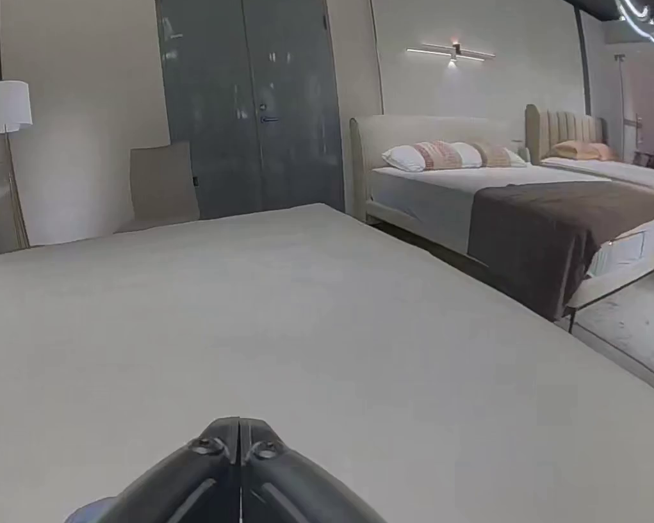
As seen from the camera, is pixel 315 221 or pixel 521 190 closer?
pixel 315 221

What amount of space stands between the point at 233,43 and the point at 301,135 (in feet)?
3.189

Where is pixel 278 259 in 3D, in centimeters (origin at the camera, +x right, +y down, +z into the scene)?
(-11.7, -0.5, 88.9)

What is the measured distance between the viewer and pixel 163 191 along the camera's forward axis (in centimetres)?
189.5

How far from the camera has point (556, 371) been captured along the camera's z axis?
433mm

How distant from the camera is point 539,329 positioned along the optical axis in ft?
1.759

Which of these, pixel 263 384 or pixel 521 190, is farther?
pixel 521 190

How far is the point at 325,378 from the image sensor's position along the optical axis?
452 millimetres

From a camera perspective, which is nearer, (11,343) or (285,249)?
(11,343)

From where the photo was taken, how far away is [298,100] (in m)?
2.909

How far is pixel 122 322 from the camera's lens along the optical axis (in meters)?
0.584

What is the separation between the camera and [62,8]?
191.6cm

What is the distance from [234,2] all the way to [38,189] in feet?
7.407

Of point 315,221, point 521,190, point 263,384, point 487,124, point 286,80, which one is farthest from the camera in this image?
point 487,124

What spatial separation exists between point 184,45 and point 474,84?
2.892 m

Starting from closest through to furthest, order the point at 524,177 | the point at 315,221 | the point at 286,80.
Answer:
the point at 315,221 → the point at 524,177 → the point at 286,80

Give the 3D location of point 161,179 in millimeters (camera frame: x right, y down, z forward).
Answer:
(-933, -478, 1891)

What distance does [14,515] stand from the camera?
7.72 inches

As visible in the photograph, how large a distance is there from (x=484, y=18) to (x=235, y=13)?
2.720 m

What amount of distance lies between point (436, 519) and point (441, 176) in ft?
8.057

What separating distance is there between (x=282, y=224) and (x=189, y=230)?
33.2cm

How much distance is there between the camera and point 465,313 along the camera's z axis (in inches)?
23.71

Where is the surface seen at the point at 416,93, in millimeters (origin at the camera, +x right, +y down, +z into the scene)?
(908, -1589, 3235)
